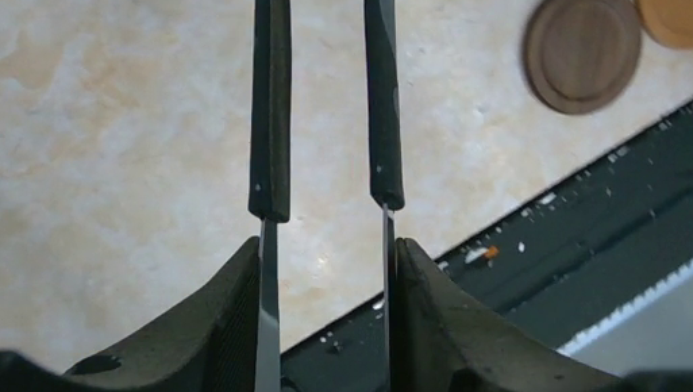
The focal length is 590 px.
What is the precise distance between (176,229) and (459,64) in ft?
0.699

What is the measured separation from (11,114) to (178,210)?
4.35 inches

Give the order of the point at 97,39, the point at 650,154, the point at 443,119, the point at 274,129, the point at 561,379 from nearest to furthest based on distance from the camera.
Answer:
the point at 561,379, the point at 274,129, the point at 97,39, the point at 443,119, the point at 650,154

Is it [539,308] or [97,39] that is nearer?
[97,39]

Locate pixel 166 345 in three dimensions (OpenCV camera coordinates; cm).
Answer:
(-2.5, 2.1, 8.1)

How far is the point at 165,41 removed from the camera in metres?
0.338

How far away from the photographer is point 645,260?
45.6cm

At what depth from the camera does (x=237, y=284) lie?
10.9 centimetres

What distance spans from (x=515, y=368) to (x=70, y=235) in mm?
339

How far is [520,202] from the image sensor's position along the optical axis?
0.422m

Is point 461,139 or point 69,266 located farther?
point 461,139

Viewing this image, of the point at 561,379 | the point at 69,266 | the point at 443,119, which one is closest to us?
the point at 561,379

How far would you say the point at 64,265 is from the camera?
35.7 centimetres

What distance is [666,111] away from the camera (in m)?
0.432

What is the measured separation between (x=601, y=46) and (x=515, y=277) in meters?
0.173

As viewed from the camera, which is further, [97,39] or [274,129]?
[97,39]

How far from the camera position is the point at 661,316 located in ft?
1.562

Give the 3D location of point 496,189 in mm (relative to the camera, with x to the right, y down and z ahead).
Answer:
(106, -5, 416)

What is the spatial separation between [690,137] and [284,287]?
0.322 m

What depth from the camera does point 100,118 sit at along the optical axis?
34.0cm

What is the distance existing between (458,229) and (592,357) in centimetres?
16.4

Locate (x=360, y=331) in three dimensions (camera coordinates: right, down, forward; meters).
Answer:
(0.009, 0.096, 0.417)

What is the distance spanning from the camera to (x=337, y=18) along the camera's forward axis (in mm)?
359
